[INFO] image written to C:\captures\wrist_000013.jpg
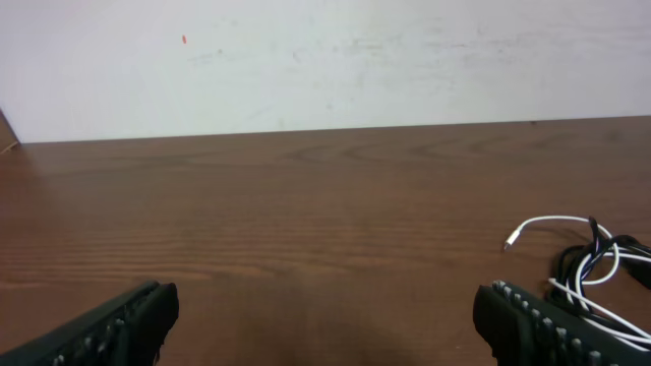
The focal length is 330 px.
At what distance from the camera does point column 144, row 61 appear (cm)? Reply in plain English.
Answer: Looks like 54.1 centimetres.
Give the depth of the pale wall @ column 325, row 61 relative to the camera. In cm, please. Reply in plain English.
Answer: Roughly 55.1 centimetres from the viewpoint.
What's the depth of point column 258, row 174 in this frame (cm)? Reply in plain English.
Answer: 48.2 centimetres.
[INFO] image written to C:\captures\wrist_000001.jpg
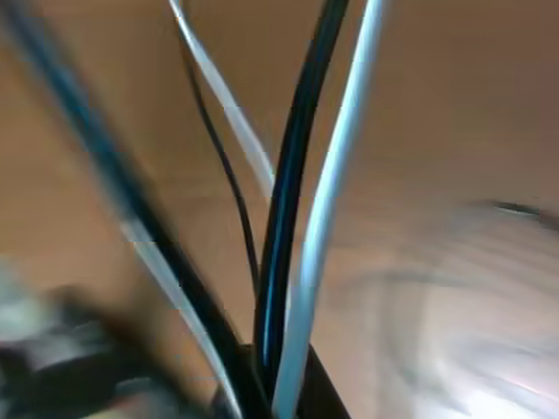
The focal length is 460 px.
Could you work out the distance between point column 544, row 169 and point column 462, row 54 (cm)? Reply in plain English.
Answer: Around 8.5 centimetres, point to point.
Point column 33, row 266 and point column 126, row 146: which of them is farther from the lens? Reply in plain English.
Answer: The more distant is point column 33, row 266.
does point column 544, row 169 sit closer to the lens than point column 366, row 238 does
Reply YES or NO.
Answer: YES
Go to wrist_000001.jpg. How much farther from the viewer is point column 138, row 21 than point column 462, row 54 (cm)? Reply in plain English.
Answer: It's 22.0 centimetres deeper.
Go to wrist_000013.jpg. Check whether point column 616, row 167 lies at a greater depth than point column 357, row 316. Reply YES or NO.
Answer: YES
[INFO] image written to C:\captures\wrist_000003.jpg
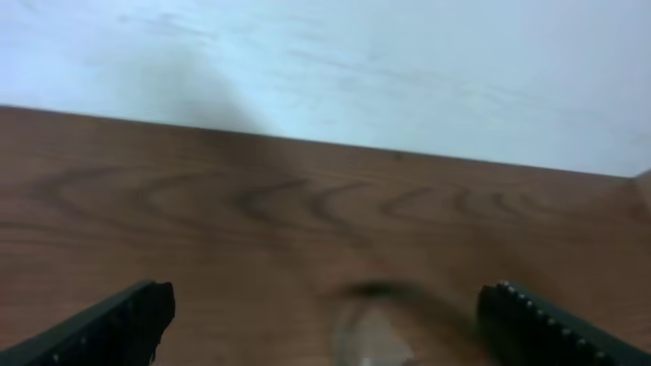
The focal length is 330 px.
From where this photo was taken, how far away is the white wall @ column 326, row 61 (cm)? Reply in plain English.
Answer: Somewhere near 35.9 centimetres.
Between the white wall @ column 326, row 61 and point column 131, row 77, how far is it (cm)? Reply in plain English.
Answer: About 20.6 centimetres apart.
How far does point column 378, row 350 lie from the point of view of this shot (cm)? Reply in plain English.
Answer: Close to 36.9 centimetres.
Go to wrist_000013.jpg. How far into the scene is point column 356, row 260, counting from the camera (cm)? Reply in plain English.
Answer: 33.2 centimetres.
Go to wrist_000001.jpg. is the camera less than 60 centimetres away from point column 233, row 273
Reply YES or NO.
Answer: YES
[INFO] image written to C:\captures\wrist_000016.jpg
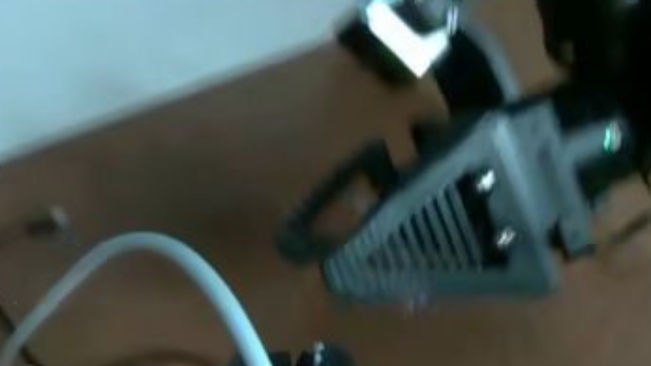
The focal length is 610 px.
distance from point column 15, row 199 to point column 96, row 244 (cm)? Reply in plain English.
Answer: About 10.1 centimetres apart.
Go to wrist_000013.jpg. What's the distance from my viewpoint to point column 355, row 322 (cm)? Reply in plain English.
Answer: Somewhere near 27.4 centimetres.
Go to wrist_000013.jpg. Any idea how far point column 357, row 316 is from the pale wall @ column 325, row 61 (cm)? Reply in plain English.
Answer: Just about 41.9 centimetres.
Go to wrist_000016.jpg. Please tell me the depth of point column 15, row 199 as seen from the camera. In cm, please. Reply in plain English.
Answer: I'd estimate 62.3 centimetres.
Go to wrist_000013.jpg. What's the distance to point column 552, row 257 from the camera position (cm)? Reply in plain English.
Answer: The depth is 32.7 centimetres.
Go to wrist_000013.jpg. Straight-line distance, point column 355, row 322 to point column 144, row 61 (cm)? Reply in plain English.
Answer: Just about 52.6 centimetres.
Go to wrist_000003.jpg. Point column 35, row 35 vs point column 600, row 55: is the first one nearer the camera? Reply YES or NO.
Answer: YES
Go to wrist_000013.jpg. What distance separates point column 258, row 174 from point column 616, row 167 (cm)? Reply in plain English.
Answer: Best guess: 51.4 centimetres.
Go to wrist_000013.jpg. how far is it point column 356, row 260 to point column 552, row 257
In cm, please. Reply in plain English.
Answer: ~19.6 centimetres
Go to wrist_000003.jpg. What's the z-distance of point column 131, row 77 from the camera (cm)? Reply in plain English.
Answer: Maybe 34.4 centimetres.
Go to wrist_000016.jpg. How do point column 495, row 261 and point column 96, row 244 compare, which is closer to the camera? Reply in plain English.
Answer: Pretty sure it's point column 495, row 261.
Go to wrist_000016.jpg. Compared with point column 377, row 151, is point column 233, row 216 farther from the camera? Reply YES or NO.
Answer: YES
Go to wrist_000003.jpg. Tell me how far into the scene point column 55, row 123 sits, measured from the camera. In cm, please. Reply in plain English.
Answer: Somewhere near 36.3 centimetres.
